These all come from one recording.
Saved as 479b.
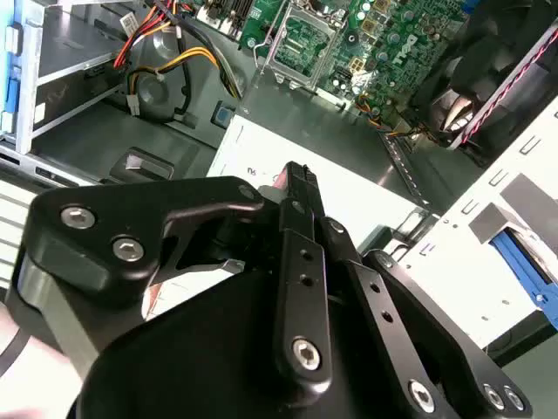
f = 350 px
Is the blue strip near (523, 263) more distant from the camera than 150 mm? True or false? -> true
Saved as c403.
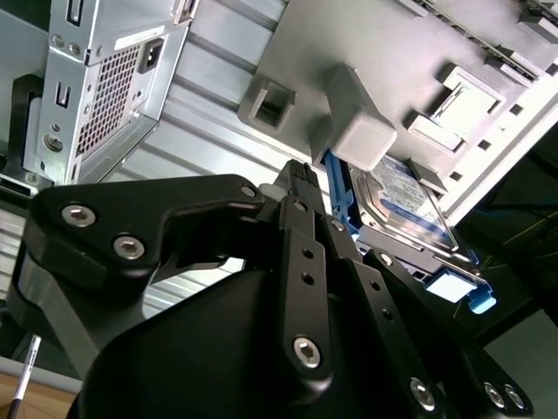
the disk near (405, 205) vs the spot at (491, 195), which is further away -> spot at (491, 195)
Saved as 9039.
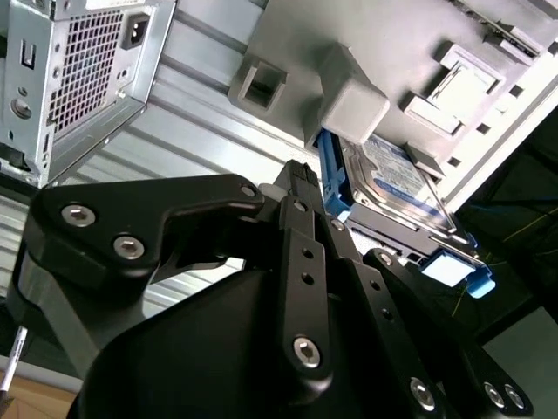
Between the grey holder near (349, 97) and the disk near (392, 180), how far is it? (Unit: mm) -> 93
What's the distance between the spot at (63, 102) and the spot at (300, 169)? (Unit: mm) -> 152
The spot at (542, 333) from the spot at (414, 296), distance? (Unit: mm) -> 1792
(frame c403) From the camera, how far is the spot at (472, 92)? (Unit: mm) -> 294
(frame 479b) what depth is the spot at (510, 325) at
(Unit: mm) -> 505
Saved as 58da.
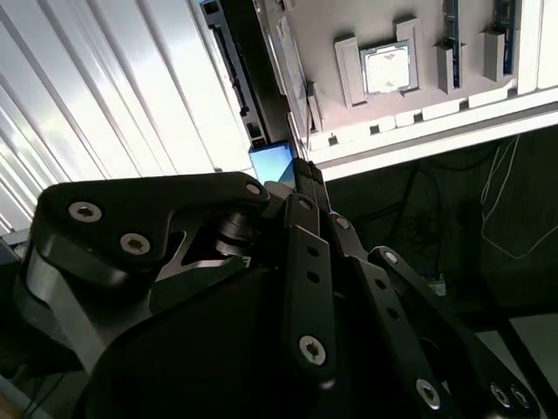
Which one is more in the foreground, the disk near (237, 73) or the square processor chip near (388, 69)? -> disk
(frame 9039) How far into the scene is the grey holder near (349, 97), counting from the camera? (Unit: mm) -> 174
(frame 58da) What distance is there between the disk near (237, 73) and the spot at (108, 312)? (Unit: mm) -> 119
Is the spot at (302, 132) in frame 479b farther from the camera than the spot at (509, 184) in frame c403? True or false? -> false
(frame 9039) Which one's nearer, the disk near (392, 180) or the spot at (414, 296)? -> spot at (414, 296)
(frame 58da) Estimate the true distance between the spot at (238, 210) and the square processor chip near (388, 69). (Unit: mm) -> 226
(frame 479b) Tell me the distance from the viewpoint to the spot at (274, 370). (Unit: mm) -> 61
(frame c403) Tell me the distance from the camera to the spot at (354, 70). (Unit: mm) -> 300
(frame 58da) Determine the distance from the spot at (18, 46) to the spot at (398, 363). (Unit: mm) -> 384
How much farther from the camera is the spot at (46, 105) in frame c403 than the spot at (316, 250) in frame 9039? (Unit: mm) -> 59
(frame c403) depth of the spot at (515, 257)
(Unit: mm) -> 1403
